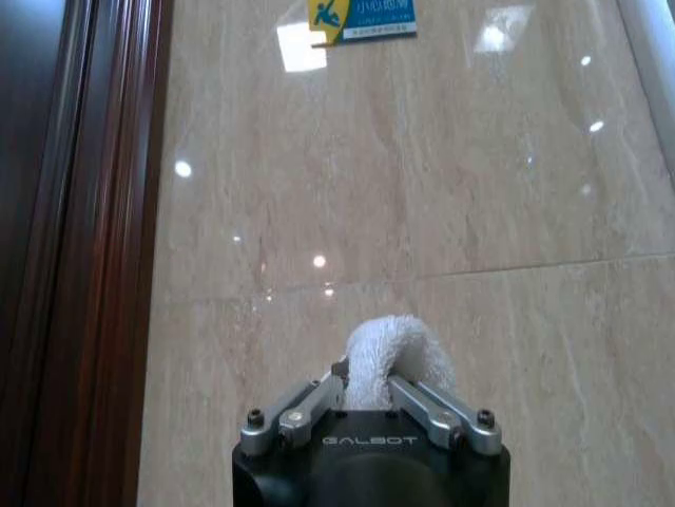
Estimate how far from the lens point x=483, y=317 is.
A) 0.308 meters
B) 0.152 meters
A)
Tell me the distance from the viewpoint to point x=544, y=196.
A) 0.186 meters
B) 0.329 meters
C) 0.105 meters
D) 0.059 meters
B)
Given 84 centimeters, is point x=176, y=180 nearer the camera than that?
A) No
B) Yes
B)
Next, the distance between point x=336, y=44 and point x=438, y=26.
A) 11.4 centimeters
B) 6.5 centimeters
A)
